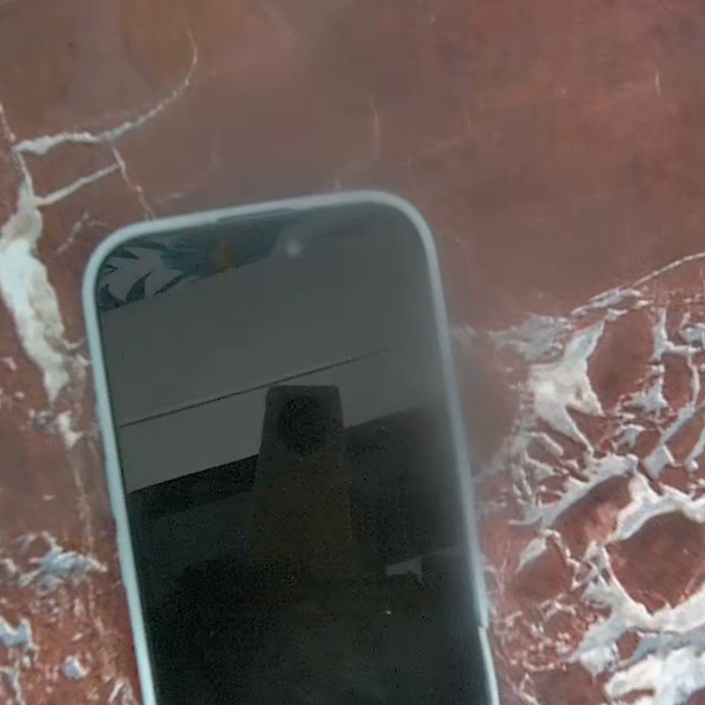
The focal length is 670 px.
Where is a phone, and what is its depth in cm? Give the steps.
Position in the image: (287, 465)
Endpoints: (129, 610), (478, 558)
Size in the image = √((478 − 129)² + (610 − 558)²) = 353 px
True size ≈ 7.5 cm
Distance = focal length × true size / size in the image = 670 × 7.5 / 353 = 14.2 cm
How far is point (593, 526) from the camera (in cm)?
15.6
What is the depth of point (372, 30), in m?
0.153
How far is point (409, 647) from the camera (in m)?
0.144
